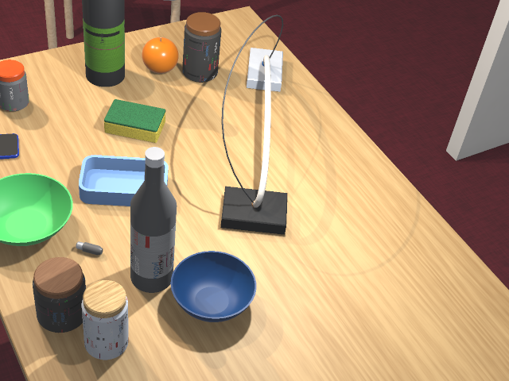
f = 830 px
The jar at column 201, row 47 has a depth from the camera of 1.83 meters.
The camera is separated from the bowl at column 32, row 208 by 1.57 meters.
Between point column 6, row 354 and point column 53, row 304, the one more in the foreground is point column 53, row 304.
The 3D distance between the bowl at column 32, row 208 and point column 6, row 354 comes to 0.66 meters.
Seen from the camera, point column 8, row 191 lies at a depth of 1.56 meters.
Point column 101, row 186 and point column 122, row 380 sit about 0.44 meters from each other.
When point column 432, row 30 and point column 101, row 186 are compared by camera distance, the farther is point column 432, row 30.
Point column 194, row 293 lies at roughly 1.47 meters from the camera.
